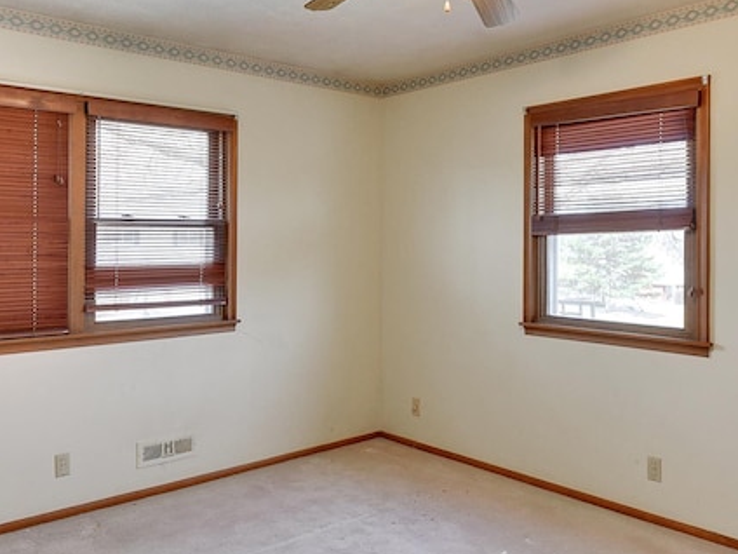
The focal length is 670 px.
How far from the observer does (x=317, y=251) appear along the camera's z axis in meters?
4.51

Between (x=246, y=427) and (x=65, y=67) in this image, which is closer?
(x=65, y=67)

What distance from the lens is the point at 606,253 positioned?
11.7ft

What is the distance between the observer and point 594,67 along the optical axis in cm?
352

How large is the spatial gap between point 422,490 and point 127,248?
6.94ft

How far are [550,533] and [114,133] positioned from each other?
3018mm

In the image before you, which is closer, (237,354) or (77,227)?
(77,227)

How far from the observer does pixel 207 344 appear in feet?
13.2

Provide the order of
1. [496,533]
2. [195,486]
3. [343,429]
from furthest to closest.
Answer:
[343,429] → [195,486] → [496,533]

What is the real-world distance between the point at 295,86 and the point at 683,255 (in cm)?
254

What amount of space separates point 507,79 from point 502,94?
9cm

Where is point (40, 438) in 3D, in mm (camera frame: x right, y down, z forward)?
(-1627, 798, 3401)

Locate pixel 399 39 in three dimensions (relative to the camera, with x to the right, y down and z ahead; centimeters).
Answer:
(17, -129, 363)

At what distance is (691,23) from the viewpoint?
10.3 ft

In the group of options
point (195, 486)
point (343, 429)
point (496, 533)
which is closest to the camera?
point (496, 533)

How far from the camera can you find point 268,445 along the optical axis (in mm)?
4287

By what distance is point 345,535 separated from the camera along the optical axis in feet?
10.6

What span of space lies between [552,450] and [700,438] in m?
0.84

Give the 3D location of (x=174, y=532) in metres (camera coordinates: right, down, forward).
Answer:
(-0.93, 1.23, 3.29)

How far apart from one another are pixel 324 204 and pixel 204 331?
3.86 ft

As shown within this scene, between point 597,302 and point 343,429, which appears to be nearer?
point 597,302

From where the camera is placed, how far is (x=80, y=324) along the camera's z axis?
3532 millimetres

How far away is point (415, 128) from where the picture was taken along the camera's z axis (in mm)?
4561
